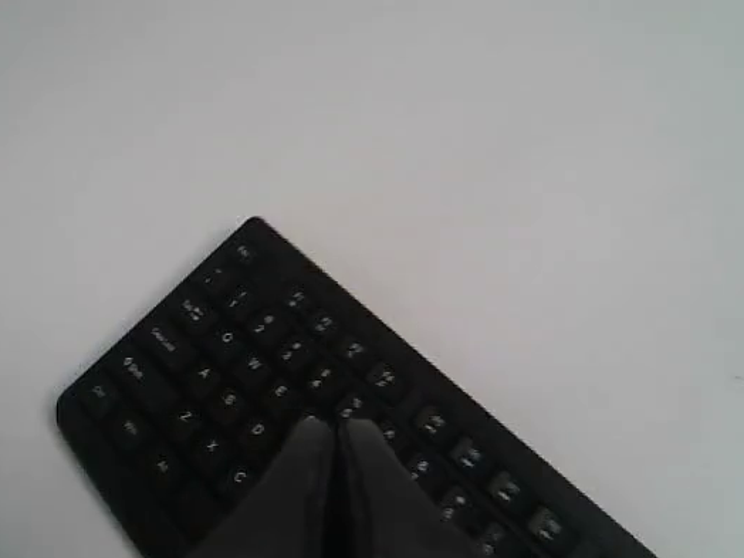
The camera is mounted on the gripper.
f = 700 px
[INFO] the keyboard at 229,342 distance along gripper axis (centimeters): 20
[INFO] required lateral move for the keyboard at 229,342: left
